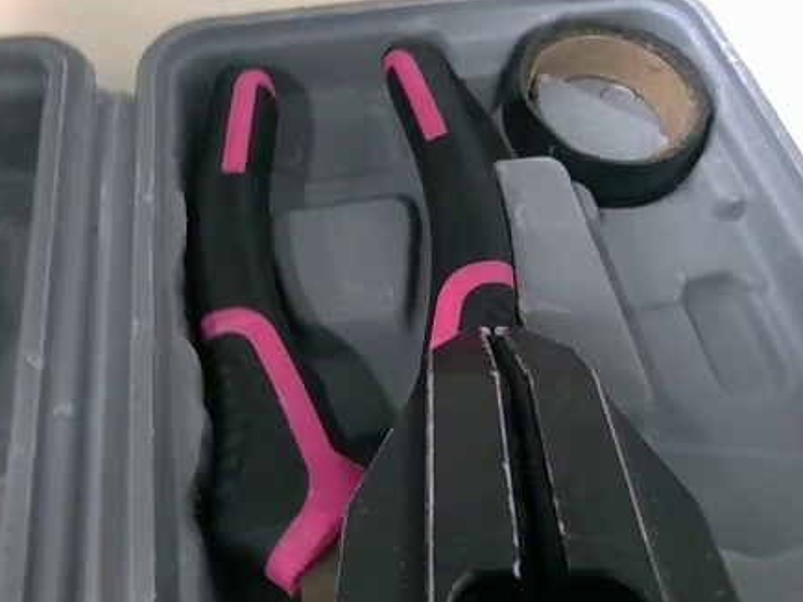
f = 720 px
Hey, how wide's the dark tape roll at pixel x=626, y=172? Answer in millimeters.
40 millimeters
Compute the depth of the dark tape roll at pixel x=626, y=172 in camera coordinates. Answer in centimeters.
12.8 centimeters
